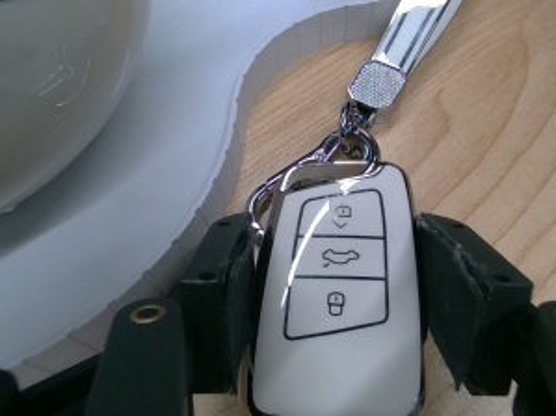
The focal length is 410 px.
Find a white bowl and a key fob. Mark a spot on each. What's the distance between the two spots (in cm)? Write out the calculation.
White bowl: pixel (17, 64), depth ≈ 6.2 cm
Key fob: pixel (335, 374), depth ≈ 7.6 cm
Offset across the image ≈ 7.3 cm
Depth offset = 7.6 − 6.2 = 1.4 cm
Total distance = √(offset across the image² + depth offset²) = √(7.3² + 1.4²) = 7.4 cm
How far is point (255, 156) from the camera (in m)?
0.131
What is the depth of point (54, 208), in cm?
10.7
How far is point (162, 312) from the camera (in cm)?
6.9
